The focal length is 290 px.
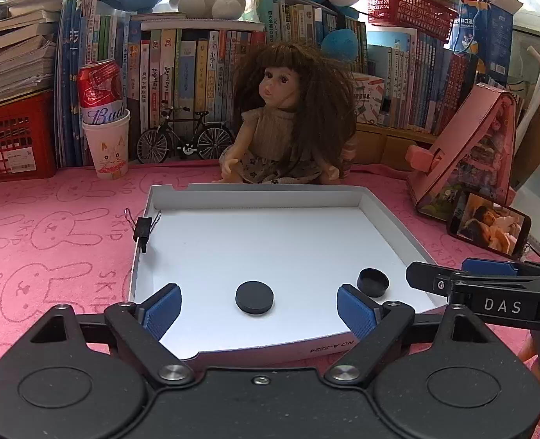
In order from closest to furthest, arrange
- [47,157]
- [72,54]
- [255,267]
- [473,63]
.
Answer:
[255,267]
[72,54]
[47,157]
[473,63]

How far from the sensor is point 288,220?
1.226 feet

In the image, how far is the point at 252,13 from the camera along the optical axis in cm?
44.1

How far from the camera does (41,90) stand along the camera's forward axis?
0.321 metres

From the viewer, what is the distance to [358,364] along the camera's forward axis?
0.207 ft

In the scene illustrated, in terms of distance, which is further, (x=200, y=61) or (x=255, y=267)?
(x=200, y=61)

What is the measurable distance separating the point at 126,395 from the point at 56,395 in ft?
0.055

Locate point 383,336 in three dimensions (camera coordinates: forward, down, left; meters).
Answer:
(0.076, 0.034, -0.033)

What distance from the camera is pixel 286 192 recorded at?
0.389 m

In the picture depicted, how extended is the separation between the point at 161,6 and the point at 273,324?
571 millimetres

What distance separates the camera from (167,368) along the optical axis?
0.060 metres

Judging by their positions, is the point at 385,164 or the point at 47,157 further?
the point at 385,164

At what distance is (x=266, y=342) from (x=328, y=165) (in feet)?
0.944

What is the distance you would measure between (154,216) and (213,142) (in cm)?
20.6

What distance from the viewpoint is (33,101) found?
0.314 meters

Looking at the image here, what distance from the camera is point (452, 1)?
0.380 m

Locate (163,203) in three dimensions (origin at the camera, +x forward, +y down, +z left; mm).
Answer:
(350, -20, 134)

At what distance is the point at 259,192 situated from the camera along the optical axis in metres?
0.378

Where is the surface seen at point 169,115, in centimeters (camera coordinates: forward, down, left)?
(45.2, -17.7, 17.0)

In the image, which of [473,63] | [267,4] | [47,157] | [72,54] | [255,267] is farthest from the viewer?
[473,63]

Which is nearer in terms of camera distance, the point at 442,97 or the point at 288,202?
the point at 288,202

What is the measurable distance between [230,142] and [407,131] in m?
0.389

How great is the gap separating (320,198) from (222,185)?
0.451 feet
